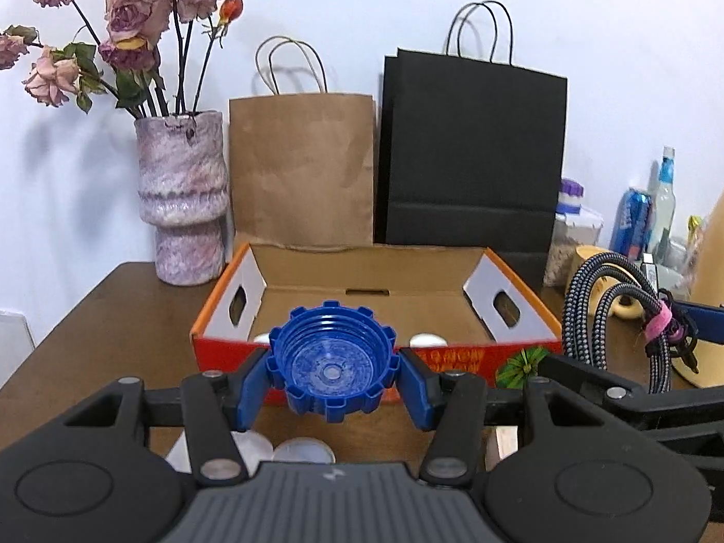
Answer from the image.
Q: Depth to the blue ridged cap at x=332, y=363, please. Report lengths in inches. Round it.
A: about 6 in
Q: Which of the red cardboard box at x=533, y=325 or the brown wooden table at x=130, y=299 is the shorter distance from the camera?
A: the red cardboard box
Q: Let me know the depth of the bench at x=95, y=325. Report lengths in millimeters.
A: about 416 mm
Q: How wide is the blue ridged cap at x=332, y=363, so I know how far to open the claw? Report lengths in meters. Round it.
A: about 0.05 m
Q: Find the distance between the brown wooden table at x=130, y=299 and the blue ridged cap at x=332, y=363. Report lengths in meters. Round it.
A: about 0.44 m
